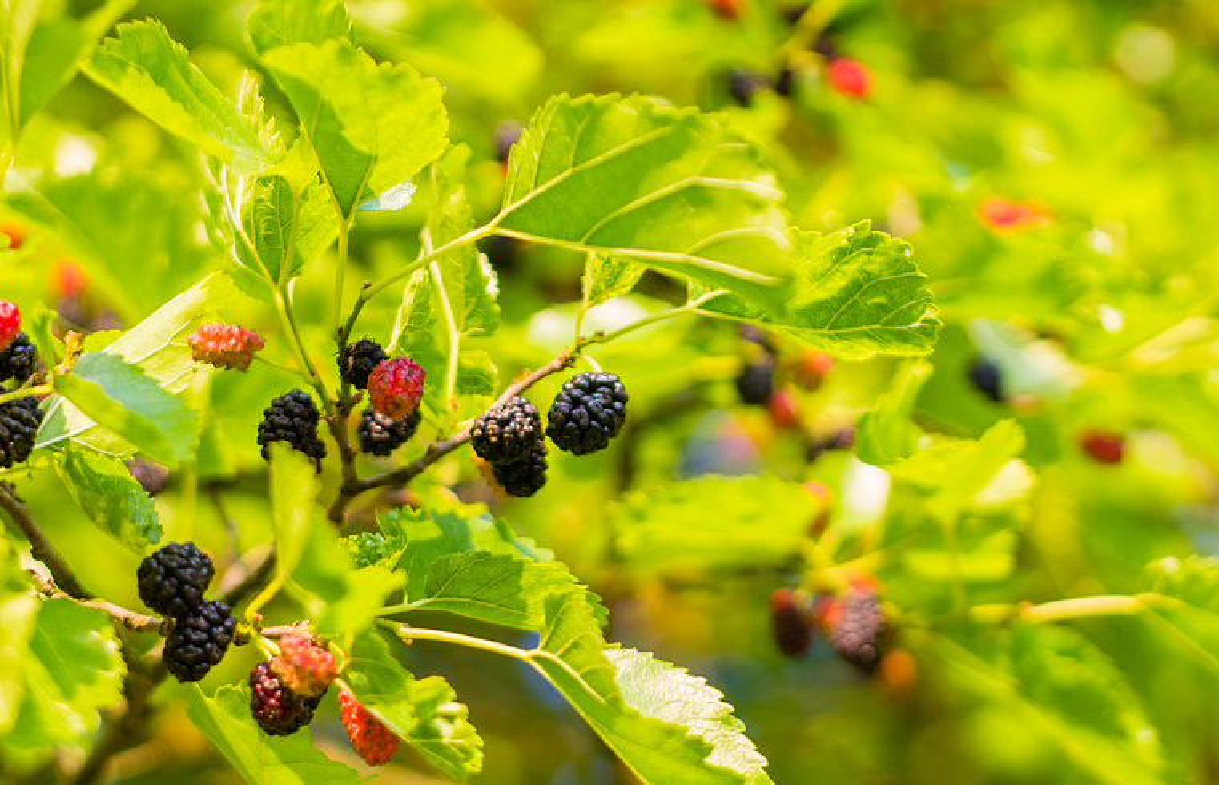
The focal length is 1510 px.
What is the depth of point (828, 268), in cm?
30.4
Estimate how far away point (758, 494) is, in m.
0.435
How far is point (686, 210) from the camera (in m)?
0.280
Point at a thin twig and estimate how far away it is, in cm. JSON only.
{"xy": [438, 446], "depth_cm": 31.9}
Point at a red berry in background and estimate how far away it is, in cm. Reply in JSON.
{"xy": [225, 346], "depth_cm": 30.4}
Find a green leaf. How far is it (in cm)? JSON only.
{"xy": [649, 191], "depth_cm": 28.1}
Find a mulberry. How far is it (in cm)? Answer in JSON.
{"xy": [587, 412], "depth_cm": 31.2}
